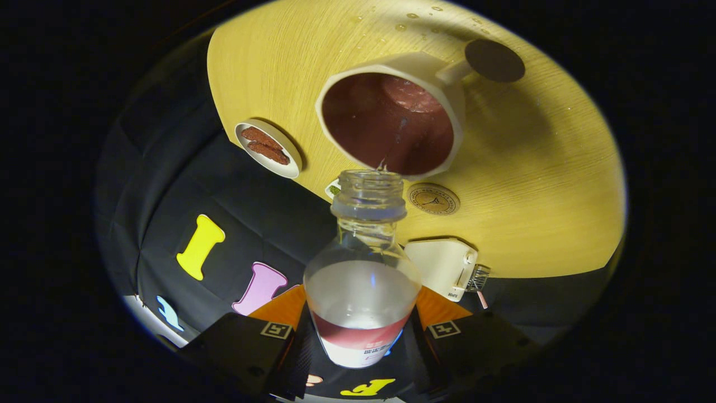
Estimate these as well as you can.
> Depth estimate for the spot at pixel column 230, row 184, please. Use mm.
602 millimetres.
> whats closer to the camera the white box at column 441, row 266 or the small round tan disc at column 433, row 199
The small round tan disc.
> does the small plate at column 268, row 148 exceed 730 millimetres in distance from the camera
Nope.
